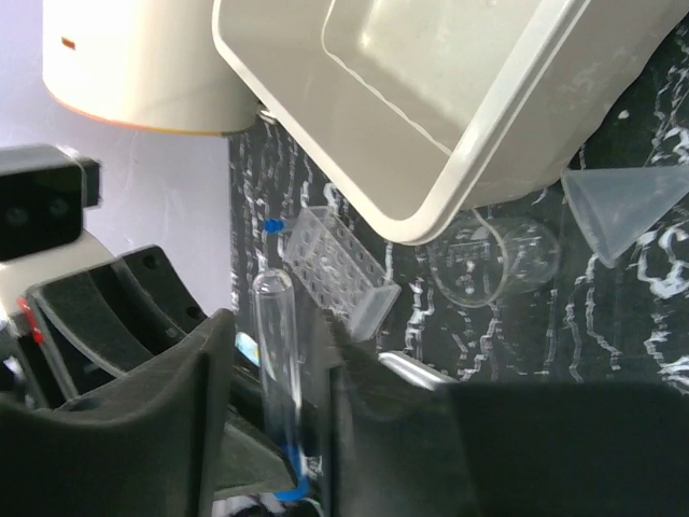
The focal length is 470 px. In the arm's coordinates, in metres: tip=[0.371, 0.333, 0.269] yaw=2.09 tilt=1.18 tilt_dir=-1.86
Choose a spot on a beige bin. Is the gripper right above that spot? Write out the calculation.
Beige bin: at (439, 97)
Where the gripper would land: (272, 318)
Error right in the image ≈ -0.144 m (as if seen from straight overhead; perspective puts the point's pixel right of the landing spot)
Error up in the image ≈ 0.118 m
Image right, in the arm's axes = (cos(yaw), sin(yaw)) = (cos(2.09), sin(2.09)) = (-0.496, 0.868)
Image up, in the arm's axes = (-sin(yaw), cos(yaw)) = (-0.868, -0.496)
Move = error right × image right + error up × image up = -0.144 × (-0.496, 0.868) + 0.118 × (-0.868, -0.496) = (-0.031, -0.184) m
New position = tip + move = (0.371, 0.333) + (-0.031, -0.184) = (0.340, 0.149) m
Length of the move = √((-0.031)² + (-0.184)²) = 0.187 m
Lined up (within 0.02 m)? 0.187 ≥ 0.02, so no
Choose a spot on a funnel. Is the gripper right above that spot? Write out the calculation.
Funnel: at (620, 198)
Where the gripper would land: (272, 318)
Error right in the image ≈ 0.001 m
Error up in the image ≈ 0.036 m
Image right, in the arm's axes = (cos(yaw), sin(yaw)) = (cos(2.09), sin(2.09)) = (-0.496, 0.868)
Image up, in the arm's axes = (-sin(yaw), cos(yaw)) = (-0.868, -0.496)
Move = error right × image right + error up × image up = 0.001 × (-0.496, 0.868) + 0.036 × (-0.868, -0.496) = (-0.032, -0.017) m
New position = tip + move = (0.371, 0.333) + (-0.032, -0.017) = (0.339, 0.316) m
Length of the move = √((-0.032)² + (-0.017)²) = 0.036 m
Lined up (within 0.02 m)? 0.036 ≥ 0.02, so no
